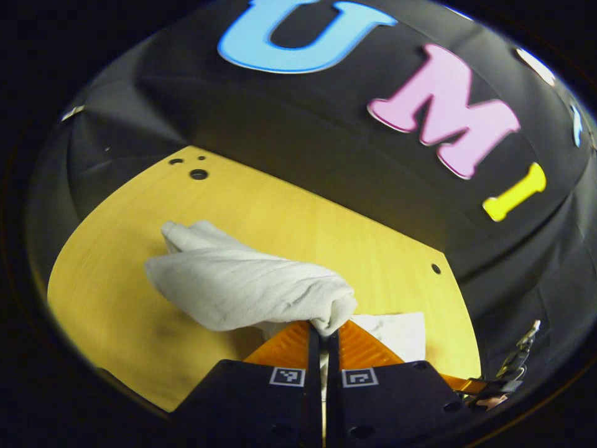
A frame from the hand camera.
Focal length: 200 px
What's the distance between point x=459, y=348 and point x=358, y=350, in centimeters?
58.4 cm.
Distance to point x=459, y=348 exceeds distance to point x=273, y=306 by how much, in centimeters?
20.3 cm.
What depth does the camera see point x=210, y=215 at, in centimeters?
39.4 cm.
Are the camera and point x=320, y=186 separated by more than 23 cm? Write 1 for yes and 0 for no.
1
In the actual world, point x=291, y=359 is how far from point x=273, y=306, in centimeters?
4.3 cm.
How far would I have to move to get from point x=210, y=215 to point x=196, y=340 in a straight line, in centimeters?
27.7 cm.
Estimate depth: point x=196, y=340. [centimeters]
20.3 cm.
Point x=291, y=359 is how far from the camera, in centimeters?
7.2 cm.
